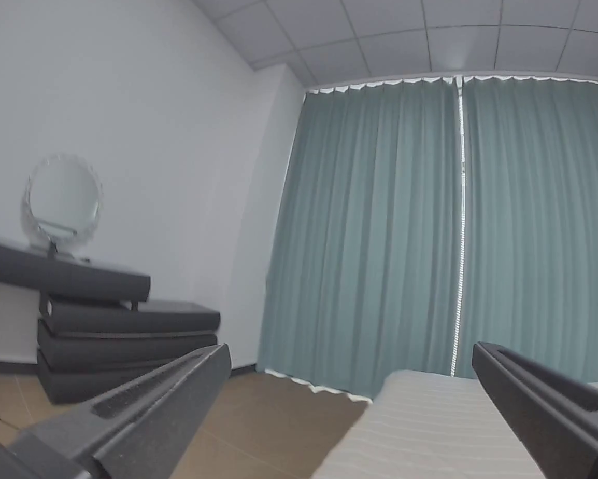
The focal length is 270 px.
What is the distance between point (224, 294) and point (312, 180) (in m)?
1.273

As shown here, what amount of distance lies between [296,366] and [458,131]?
2432 millimetres

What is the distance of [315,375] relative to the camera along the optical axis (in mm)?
2131

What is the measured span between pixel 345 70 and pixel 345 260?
1853mm

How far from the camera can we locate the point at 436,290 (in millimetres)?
1769

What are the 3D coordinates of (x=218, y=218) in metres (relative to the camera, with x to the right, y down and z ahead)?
(-0.698, -0.176, 2.319)

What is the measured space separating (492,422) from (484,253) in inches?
48.56

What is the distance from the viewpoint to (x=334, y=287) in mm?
2192

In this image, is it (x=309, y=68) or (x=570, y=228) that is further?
(x=309, y=68)

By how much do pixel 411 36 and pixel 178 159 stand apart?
2137mm

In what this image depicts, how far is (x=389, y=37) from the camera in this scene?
5.878ft

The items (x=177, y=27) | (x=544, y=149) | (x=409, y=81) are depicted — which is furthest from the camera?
(x=409, y=81)

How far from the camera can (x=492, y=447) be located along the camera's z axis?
580 mm

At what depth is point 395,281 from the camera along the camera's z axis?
1.943m

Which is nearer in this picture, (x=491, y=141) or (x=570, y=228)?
(x=570, y=228)

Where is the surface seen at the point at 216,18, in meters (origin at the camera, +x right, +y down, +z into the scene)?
(-0.820, -1.902, 1.927)

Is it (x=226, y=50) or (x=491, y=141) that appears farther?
(x=226, y=50)

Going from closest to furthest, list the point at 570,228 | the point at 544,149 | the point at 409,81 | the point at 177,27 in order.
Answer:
the point at 570,228 → the point at 544,149 → the point at 177,27 → the point at 409,81

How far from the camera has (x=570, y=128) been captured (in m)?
1.365

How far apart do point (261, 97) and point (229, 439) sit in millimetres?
2679

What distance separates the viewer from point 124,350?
143.1cm

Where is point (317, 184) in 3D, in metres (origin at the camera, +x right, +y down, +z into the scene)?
(0.168, -0.509, 2.466)

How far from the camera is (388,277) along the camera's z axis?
1975mm
